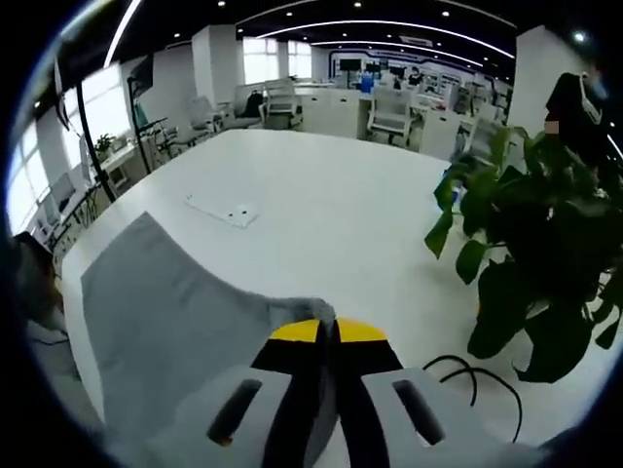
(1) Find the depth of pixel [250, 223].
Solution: Maybe 422 mm.
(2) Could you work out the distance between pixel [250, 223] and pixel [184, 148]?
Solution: Roughly 3385 mm.
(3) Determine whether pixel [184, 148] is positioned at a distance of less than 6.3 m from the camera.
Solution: Yes.
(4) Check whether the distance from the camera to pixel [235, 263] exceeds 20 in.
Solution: No.
